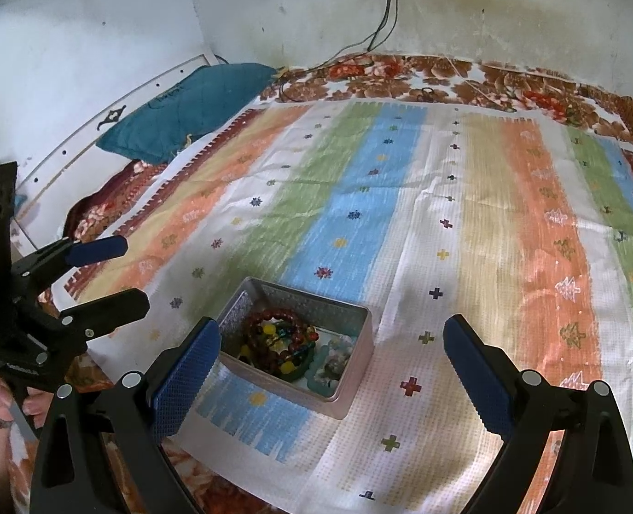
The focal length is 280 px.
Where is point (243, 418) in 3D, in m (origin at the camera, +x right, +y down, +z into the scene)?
(-0.078, 0.167, 0.252)

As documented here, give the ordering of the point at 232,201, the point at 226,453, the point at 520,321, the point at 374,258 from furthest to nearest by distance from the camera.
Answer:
the point at 232,201 > the point at 374,258 > the point at 520,321 > the point at 226,453

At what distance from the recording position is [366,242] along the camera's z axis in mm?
386

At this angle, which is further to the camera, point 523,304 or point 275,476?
point 523,304

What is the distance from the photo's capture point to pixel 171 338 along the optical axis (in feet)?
1.10

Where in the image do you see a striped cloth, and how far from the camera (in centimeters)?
[474, 220], 35.9 centimeters

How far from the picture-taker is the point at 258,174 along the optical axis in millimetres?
568

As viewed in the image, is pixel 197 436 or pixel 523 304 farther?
pixel 523 304

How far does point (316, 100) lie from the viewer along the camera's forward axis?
81.9 cm

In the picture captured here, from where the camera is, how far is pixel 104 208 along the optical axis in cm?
64.8

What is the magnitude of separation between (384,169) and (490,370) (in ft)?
1.53

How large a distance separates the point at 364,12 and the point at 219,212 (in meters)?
0.88

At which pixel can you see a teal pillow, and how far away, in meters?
(194,105), 0.789 meters

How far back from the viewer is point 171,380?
7.4 cm

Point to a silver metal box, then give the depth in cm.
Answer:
(352,387), 23.4 cm

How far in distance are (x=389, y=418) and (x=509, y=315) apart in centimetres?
17.9

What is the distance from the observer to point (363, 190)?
0.46 metres

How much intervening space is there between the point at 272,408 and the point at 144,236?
455 millimetres

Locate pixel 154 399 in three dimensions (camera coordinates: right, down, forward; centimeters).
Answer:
(-4.8, 4.2, 6.6)

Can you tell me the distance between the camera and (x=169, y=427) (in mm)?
68
